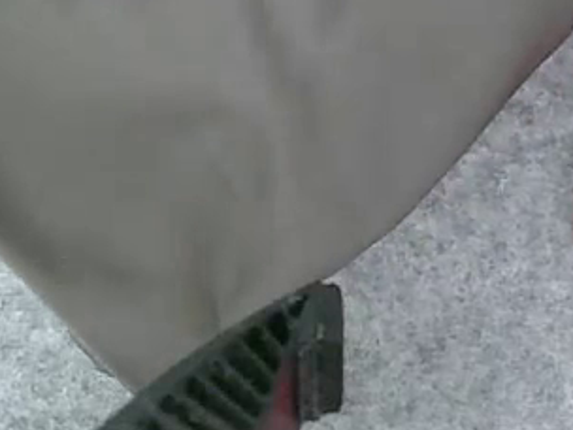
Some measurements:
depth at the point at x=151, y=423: 10.1 centimetres
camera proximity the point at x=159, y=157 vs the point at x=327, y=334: the point at x=327, y=334
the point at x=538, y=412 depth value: 26.2 centimetres
